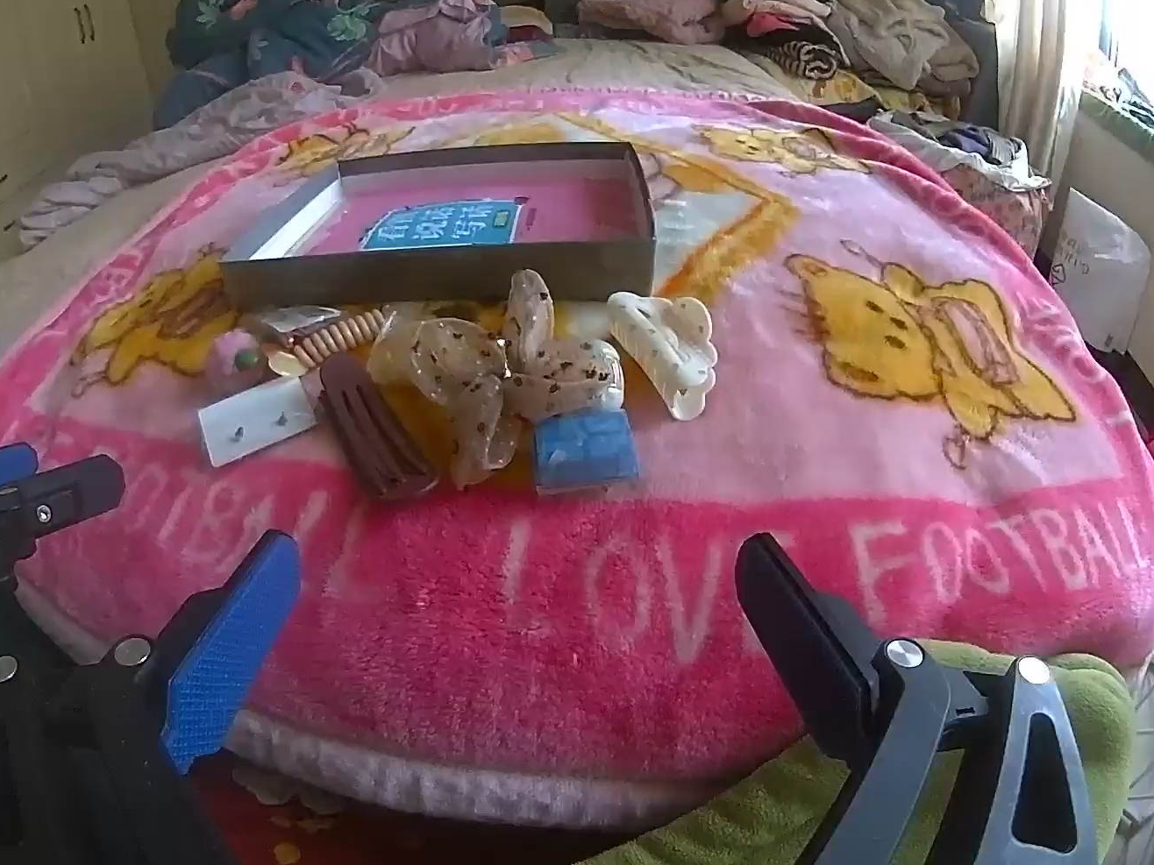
If you covered the half of the photo that doesn't show the brown comb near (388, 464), which half would stay visible, right or left?

left

Is the brown comb neither right of the centre nor in the exact middle of the photo?

yes

